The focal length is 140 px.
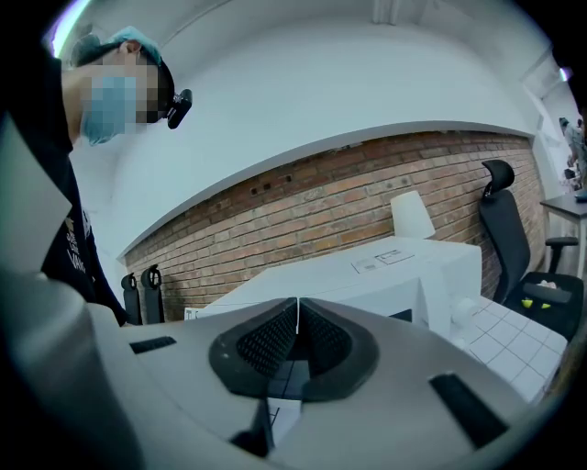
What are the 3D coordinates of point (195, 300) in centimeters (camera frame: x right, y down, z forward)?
(-70.9, 48.5, 79.9)

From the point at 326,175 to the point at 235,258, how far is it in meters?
0.632

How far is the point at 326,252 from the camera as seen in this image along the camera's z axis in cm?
61.5

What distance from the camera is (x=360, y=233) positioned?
58.3 centimetres

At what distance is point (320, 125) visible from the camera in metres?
0.477

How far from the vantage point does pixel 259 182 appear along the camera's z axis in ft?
2.240

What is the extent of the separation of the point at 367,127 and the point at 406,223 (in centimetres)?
40.3

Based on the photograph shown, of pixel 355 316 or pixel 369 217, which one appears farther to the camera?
pixel 369 217

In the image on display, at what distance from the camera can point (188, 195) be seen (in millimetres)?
626

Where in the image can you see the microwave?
(367, 280)

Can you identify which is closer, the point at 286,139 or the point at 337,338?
the point at 337,338

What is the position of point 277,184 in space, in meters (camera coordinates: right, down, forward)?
(-0.092, -0.233, 0.663)

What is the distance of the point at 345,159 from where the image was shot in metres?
0.592

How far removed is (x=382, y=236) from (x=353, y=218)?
0.152m

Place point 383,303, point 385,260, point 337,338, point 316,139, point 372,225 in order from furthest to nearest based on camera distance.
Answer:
point 372,225
point 316,139
point 385,260
point 383,303
point 337,338

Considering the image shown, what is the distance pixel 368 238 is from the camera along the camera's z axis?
22.71 inches

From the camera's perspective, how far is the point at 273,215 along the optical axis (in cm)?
66.9

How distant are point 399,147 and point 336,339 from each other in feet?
2.728
